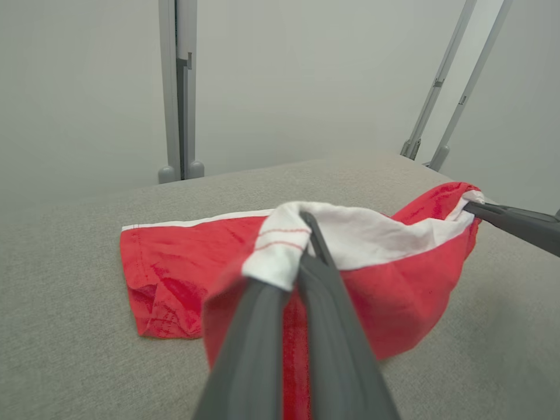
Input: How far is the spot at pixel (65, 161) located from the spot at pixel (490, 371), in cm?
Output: 75.8 centimeters
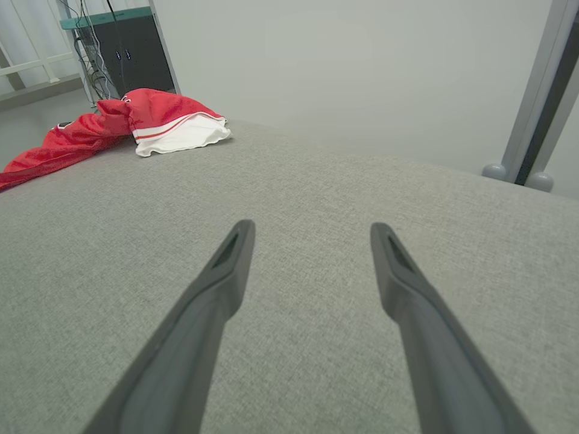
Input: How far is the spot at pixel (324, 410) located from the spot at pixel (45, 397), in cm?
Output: 15.6 centimeters
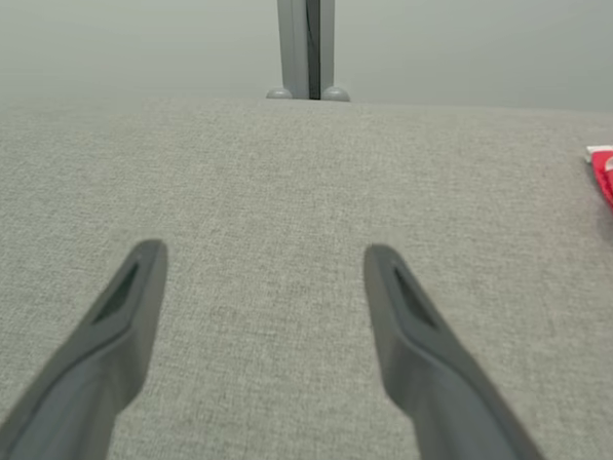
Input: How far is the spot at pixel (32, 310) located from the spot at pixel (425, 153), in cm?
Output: 23.6 centimeters
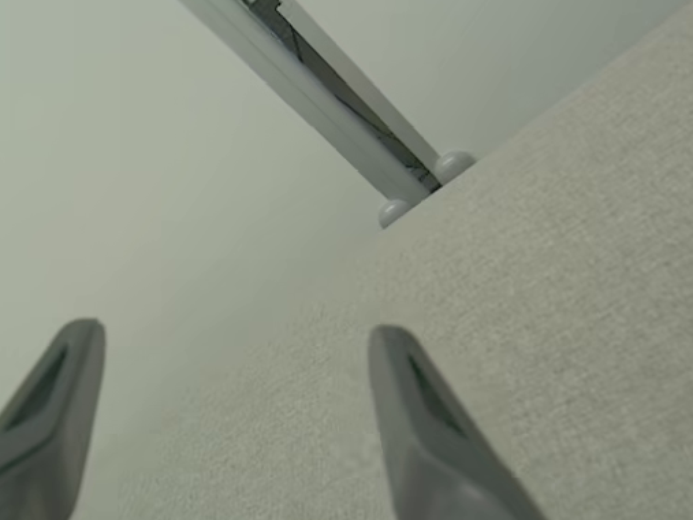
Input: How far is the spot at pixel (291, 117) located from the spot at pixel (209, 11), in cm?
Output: 13.0 centimeters
